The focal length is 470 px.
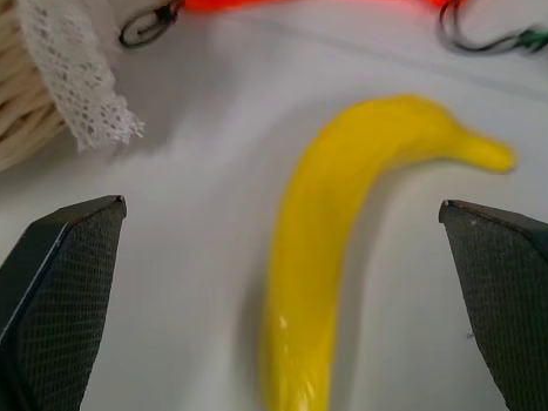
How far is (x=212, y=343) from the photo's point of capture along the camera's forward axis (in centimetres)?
15.1

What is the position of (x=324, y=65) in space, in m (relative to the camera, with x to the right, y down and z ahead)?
(0.026, -0.074, 0.246)

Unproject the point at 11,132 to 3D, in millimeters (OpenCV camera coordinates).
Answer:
(-95, -27, 159)

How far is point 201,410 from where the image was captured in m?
0.139

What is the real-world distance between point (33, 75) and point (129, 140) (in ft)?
0.159

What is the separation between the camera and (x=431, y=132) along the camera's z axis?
20.2cm

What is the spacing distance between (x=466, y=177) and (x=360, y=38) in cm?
10.7

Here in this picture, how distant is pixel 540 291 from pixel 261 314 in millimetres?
100

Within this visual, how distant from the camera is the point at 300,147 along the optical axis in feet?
0.671

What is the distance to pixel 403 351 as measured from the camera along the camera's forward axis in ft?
0.514

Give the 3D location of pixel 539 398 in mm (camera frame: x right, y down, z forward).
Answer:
(40, 29, 73)

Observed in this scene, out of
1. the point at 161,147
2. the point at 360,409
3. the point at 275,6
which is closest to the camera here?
the point at 360,409

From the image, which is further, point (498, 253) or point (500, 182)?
point (500, 182)

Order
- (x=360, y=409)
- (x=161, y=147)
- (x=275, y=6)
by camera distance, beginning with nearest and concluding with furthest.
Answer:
1. (x=360, y=409)
2. (x=161, y=147)
3. (x=275, y=6)

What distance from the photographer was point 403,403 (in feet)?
0.481

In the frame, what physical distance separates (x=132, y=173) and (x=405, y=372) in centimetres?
12.5

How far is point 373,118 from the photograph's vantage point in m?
0.199

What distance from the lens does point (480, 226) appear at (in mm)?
92

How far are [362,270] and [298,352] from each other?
0.042 metres

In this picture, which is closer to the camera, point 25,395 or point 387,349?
point 25,395

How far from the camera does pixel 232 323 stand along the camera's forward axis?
0.509ft

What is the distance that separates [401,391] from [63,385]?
11.2 cm
